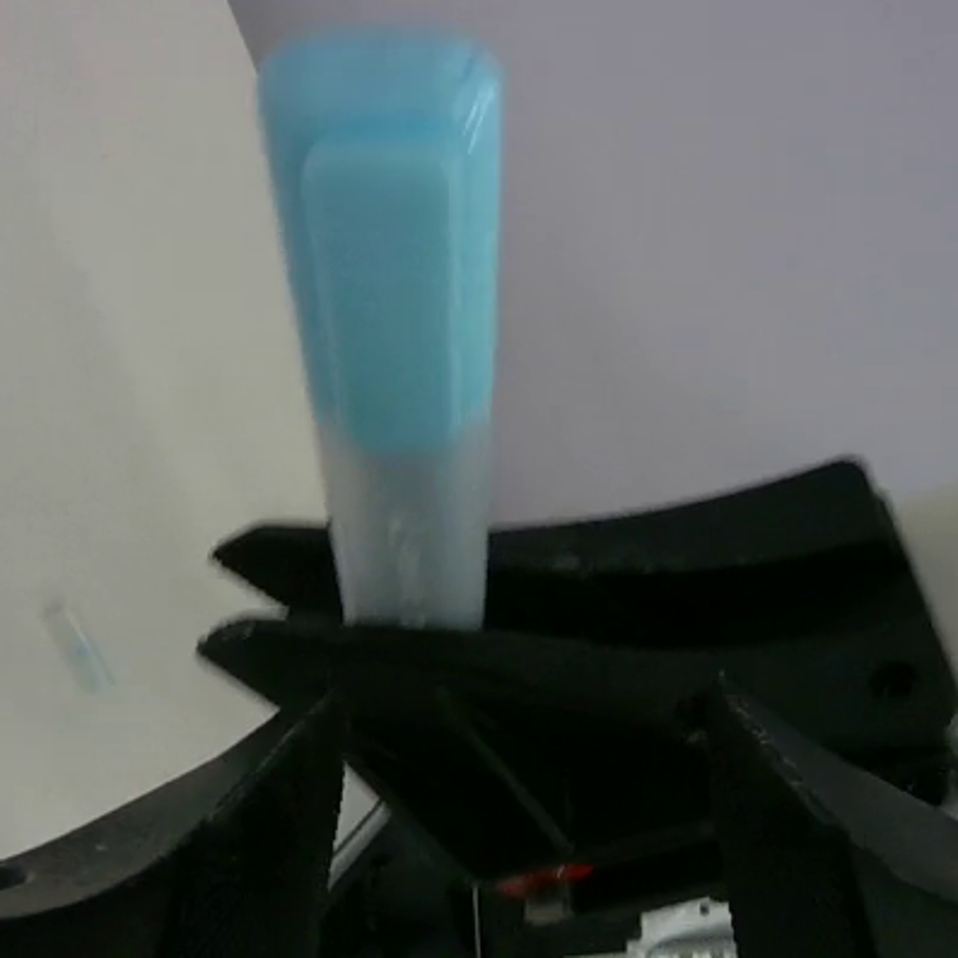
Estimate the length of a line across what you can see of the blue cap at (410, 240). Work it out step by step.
Actual size ≈ 2.2 cm
Edges: (283, 240), (498, 240)
Apparent size = 498 - 283 = 215 px
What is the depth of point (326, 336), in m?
0.102
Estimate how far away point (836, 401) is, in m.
0.649
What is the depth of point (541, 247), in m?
0.682
